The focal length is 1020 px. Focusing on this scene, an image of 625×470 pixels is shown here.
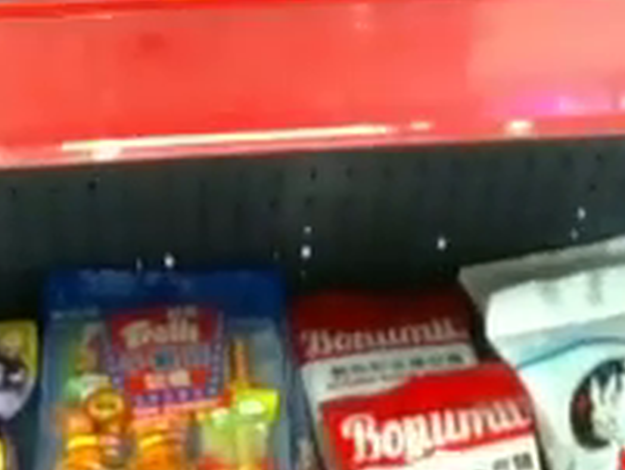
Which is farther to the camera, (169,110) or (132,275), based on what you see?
(132,275)

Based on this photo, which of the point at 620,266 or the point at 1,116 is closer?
the point at 1,116

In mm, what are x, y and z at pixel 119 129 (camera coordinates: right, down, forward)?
(-48, -25, 253)

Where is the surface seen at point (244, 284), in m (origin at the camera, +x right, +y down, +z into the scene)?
(-0.047, 0.035, 0.695)

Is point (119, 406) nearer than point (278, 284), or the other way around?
point (119, 406)

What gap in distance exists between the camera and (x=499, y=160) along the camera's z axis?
2.295ft

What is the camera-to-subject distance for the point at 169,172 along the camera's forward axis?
0.662 metres

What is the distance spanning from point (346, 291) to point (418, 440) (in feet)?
0.539

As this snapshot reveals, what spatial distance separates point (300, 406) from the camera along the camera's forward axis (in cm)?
64.9

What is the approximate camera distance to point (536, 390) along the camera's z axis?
0.631m

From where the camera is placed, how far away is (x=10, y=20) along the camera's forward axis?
0.798 ft

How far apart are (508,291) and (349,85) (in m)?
0.428

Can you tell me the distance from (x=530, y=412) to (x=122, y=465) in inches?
9.64

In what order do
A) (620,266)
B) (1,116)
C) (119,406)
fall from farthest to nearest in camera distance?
(620,266) > (119,406) > (1,116)

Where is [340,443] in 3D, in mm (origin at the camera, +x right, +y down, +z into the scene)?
(16, 124, 605)

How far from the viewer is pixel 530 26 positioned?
26.1cm

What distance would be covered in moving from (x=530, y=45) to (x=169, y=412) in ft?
1.336

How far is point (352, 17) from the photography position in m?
0.255

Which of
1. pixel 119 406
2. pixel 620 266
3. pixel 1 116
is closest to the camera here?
pixel 1 116

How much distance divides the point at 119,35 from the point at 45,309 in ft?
1.477

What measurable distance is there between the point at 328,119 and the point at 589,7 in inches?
2.68

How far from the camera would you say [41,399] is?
2.016 ft

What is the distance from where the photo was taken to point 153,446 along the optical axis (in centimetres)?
59.6
